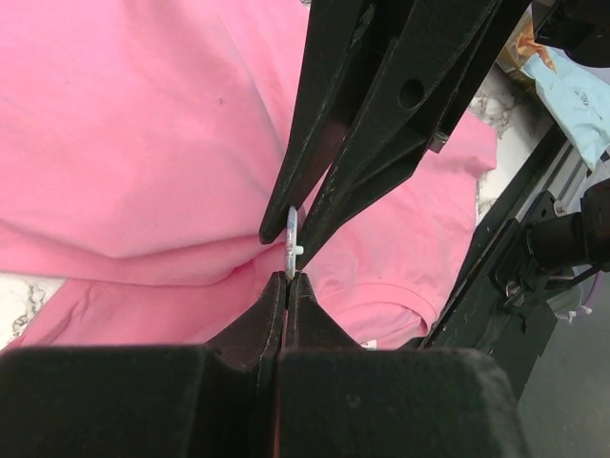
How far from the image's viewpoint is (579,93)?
0.548m

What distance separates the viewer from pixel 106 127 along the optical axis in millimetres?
276

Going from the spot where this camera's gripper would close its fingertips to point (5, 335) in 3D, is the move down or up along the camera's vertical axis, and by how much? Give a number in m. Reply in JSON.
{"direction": "down", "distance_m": 0.042}

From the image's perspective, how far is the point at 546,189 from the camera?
21.29 inches

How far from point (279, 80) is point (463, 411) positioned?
372mm

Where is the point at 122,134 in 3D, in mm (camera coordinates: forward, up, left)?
(281, 75, 140)

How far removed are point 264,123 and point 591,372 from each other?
50.4 centimetres

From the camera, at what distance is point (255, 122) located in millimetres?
338

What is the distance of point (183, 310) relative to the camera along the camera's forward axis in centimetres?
26.7

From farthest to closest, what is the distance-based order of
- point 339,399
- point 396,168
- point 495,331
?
point 495,331, point 396,168, point 339,399

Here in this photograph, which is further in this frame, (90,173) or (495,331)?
(495,331)

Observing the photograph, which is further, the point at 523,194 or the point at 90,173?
the point at 523,194

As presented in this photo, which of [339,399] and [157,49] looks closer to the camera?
[339,399]

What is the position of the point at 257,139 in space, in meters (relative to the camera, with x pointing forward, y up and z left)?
(0.334, 0.084, 0.045)

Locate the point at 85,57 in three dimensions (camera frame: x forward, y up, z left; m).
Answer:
(0.283, 0.135, 0.171)

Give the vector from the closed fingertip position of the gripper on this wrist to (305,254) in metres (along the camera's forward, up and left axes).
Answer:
(0.006, 0.010, -0.005)

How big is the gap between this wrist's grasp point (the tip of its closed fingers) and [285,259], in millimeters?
12

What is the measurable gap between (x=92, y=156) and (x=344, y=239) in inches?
8.44

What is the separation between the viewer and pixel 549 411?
16.42 inches

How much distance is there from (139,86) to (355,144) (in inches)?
9.37

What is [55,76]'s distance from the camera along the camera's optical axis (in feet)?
0.884

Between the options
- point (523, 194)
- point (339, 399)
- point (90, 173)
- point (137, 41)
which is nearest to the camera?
point (339, 399)

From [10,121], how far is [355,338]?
0.993 ft

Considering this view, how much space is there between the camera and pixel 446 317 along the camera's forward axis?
0.391 metres

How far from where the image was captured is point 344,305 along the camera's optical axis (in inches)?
12.95

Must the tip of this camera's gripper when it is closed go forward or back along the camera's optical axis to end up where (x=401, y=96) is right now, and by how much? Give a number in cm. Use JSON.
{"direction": "back", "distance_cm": 2.4}

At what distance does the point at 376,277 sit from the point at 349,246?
0.130 ft
